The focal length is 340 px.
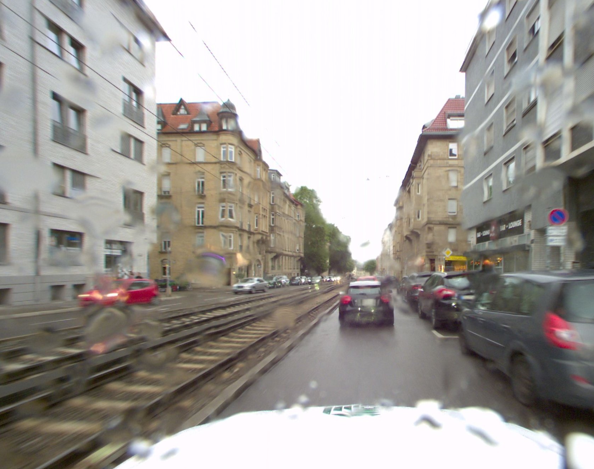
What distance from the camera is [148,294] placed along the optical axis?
18.2m

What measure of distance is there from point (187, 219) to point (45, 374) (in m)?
38.6

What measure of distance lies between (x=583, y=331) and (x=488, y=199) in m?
17.4

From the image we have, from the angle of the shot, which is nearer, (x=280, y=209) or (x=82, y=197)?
(x=82, y=197)

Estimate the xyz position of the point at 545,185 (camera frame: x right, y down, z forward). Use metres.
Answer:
(9.35, -1.83, 12.00)

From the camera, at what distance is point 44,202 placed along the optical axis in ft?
63.9

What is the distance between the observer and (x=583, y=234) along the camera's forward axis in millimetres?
9973

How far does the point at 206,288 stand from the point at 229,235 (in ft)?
21.9

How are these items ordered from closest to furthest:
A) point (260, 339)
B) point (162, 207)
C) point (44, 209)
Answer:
point (260, 339)
point (44, 209)
point (162, 207)

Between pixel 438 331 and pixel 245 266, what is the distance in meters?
40.8

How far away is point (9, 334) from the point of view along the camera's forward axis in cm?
993

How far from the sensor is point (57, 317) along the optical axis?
47.3ft

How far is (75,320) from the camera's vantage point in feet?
42.5

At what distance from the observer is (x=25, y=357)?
297 inches

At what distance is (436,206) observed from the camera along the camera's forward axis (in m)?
37.8

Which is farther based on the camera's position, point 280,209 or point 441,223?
point 280,209

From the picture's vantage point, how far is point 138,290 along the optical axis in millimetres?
17593

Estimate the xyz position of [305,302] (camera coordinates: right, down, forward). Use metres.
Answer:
(0.59, 4.14, 20.89)

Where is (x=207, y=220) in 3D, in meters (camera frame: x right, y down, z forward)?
(-10.29, -1.40, 43.41)

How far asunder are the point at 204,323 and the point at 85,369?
5.82 meters

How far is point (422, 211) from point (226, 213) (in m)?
23.8

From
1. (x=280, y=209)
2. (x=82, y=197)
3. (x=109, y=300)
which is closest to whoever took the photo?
(x=109, y=300)

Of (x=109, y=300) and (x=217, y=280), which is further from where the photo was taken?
(x=217, y=280)
